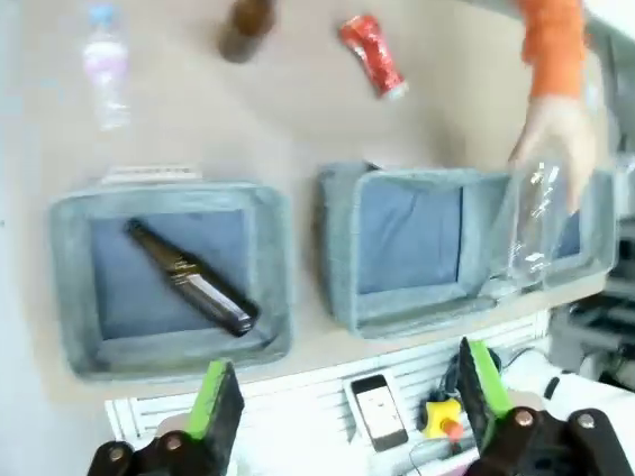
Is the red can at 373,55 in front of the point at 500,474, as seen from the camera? no
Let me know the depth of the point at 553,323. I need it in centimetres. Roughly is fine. 196 centimetres, roughly.
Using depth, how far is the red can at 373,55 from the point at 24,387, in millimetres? Around 1438 millimetres, point to point.
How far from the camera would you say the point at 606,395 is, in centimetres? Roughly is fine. The point at 606,395 sits about 65 centimetres away.
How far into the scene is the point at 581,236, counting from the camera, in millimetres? Maybe 778 millimetres.
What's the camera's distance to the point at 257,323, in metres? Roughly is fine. The camera is 0.54 metres from the point at 257,323.
